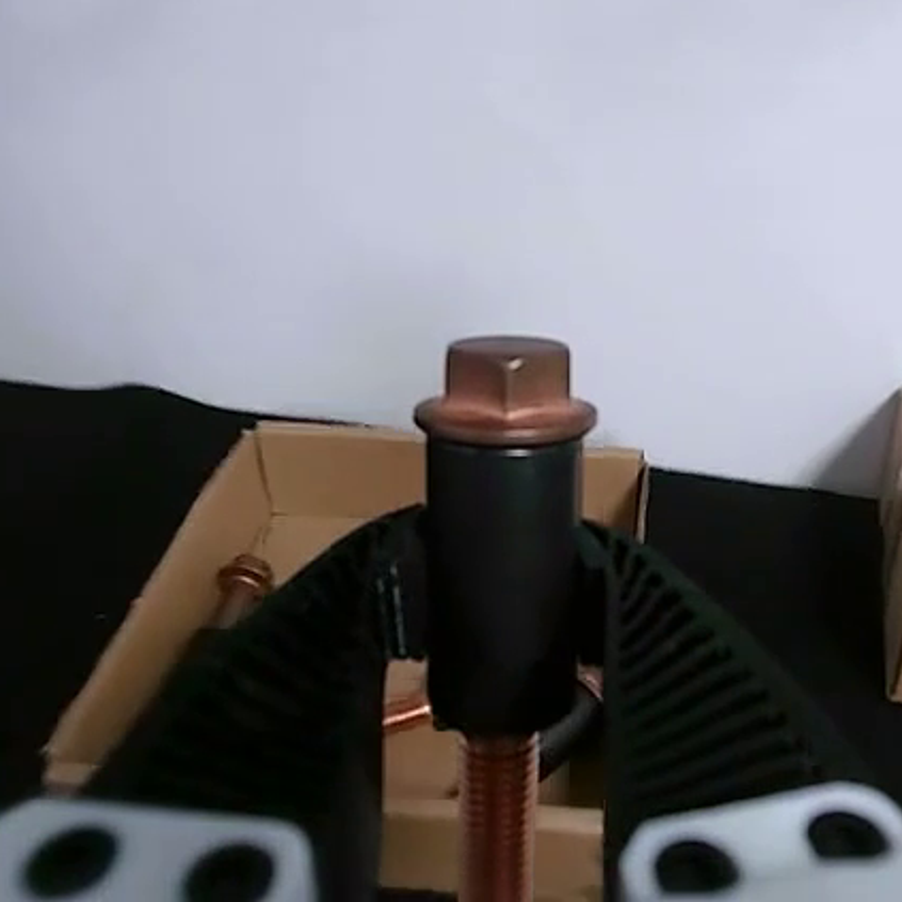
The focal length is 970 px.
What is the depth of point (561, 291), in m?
0.38
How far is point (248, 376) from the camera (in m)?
0.44
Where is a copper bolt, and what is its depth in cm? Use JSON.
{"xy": [244, 581], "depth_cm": 34.4}
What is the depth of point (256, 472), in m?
0.38
